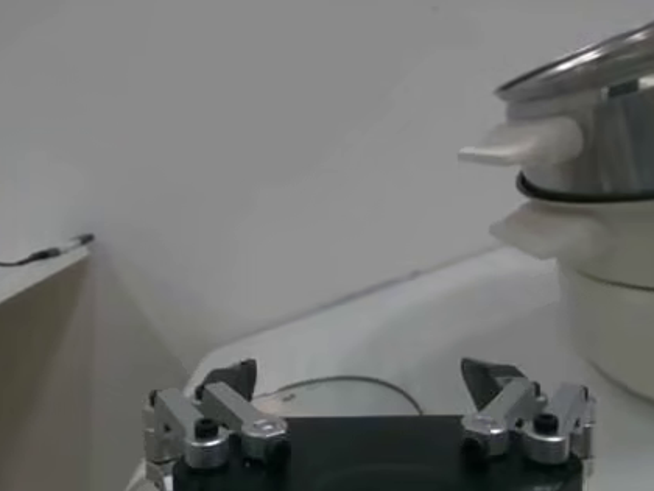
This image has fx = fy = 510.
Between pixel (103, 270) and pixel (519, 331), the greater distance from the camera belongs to pixel (103, 270).
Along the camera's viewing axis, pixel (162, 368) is 77.5 centimeters out.
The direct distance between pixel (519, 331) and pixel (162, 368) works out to 53.2 centimeters.
